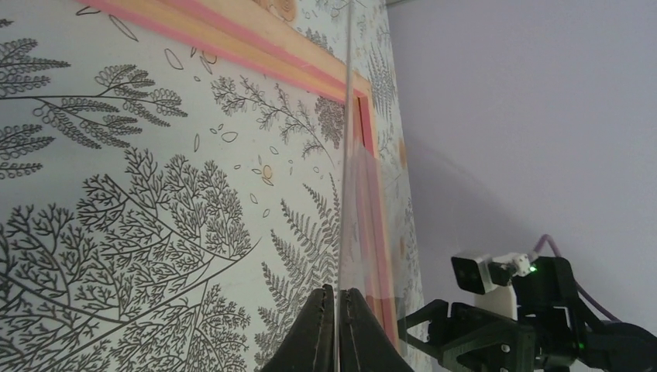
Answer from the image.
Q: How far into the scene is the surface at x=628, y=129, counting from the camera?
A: approx. 18.3 in
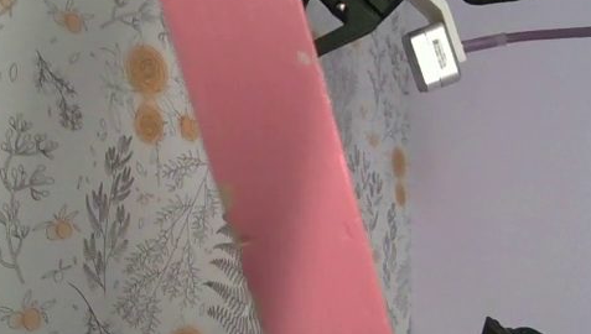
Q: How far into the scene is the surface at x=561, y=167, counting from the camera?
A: approx. 24.7 in
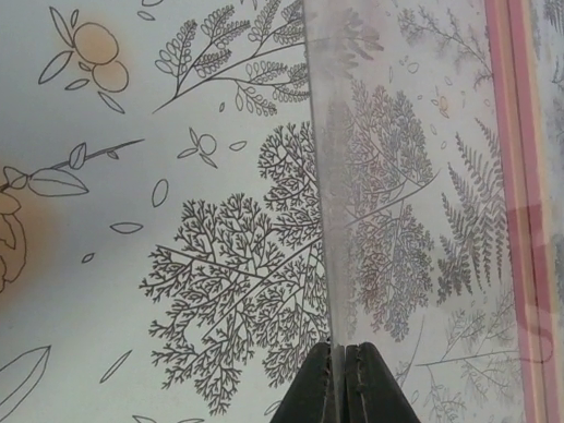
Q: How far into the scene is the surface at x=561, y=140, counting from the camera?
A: approx. 15.1 in
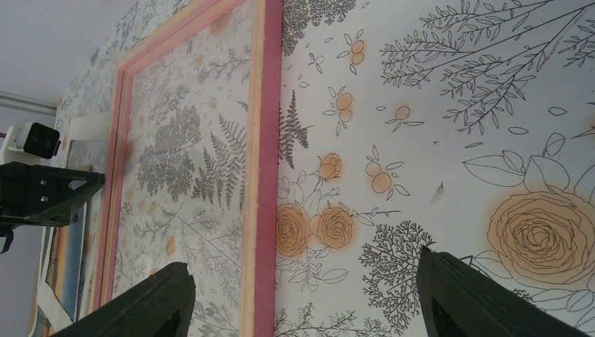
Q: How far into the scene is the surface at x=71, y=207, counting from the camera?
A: approx. 14.8 in
